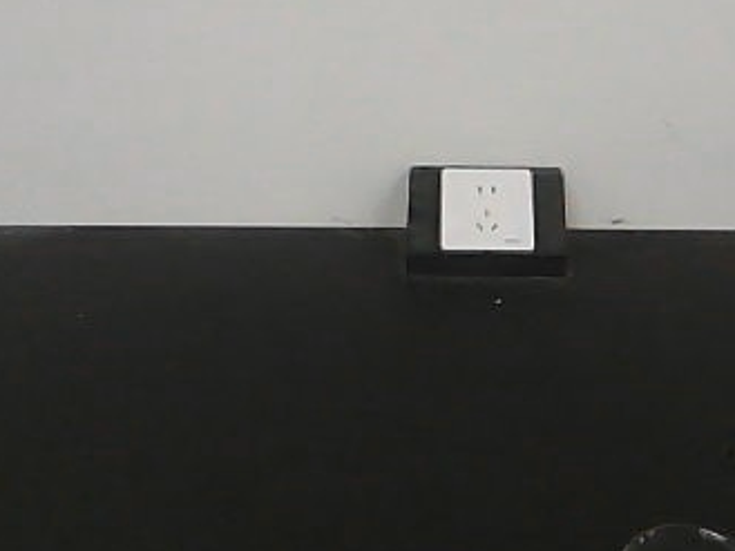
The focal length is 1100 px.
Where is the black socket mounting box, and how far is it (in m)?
(550, 257), 0.991 m
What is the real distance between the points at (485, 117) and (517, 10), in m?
0.108
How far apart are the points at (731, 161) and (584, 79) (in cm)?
16.6
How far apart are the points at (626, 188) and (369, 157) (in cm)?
24.9
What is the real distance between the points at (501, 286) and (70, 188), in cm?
43.3
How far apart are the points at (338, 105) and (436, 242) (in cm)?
15.9
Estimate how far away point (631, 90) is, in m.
1.018
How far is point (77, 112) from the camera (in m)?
1.033
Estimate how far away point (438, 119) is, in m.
1.038
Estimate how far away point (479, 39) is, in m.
1.002
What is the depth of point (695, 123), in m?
1.030
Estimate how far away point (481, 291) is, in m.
0.989
